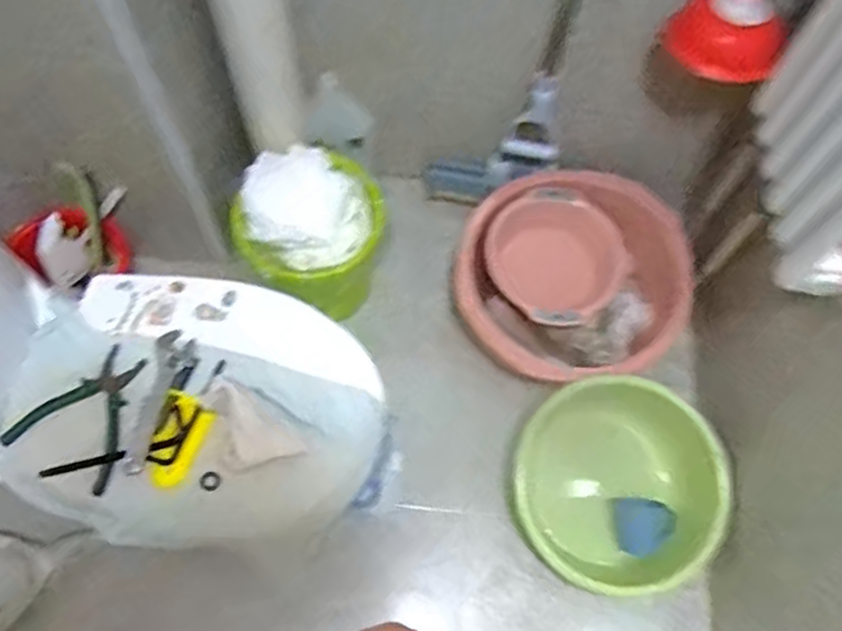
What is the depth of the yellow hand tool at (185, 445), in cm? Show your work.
Edges: (195, 397), (154, 486)
Actual span parallel to the image plane: about 12.3 cm
Apparent span = sqrt((195 - 154)^2 + (486 - 397)^2) = 98 px
Focal length: about 700 px
Depth = focal length * actual span / apparent span = 700 * 12.3 / 98 = 87.9 cm
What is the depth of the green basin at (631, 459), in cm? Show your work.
Edges: (511, 484), (732, 484)
Actual span parallel to the image plane: about 38.4 cm
Apparent span = 732 - 511 = 221 px
Depth = focal length * actual span / apparent span = 700 * 38.4 / 221 = 121.6 cm
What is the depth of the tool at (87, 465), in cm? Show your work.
Edges: (38, 475), (124, 455)
Actual span parallel to the image plane: about 10.8 cm
Apparent span = sqrt((124 - 38)^2 + (475 - 455)^2) = 88 px
Depth = focal length * actual span / apparent span = 700 * 10.8 / 88 = 85.9 cm
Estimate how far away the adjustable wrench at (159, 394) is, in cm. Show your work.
Edges: (176, 330), (138, 474)
Actual span parallel to the image plane: about 19.3 cm
Apparent span = sqrt((176 - 138)^2 + (474 - 330)^2) = 149 px
Depth = focal length * actual span / apparent span = 700 * 19.3 / 149 = 90.7 cm
